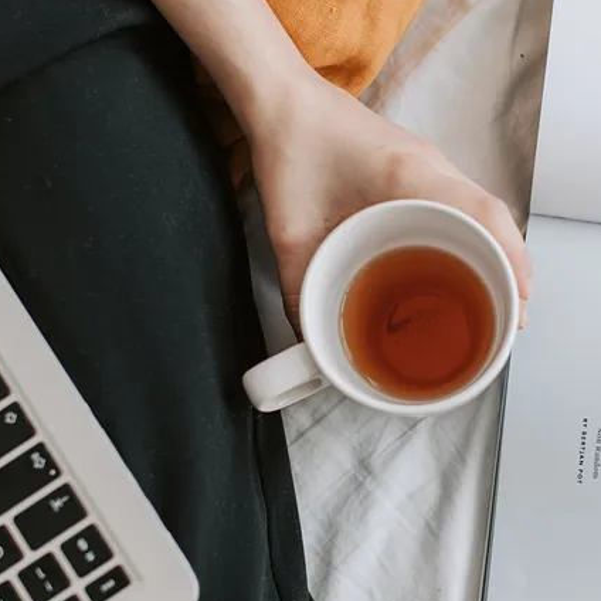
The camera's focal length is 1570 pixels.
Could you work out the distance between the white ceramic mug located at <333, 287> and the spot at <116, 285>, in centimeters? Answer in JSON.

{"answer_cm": 8.2}

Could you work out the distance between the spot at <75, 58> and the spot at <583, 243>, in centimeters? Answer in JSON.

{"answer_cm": 22.2}

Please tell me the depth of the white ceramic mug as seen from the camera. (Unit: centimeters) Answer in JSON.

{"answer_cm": 60.0}

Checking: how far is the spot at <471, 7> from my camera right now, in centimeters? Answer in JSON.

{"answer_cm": 69.5}

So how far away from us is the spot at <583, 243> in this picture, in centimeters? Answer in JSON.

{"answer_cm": 66.8}

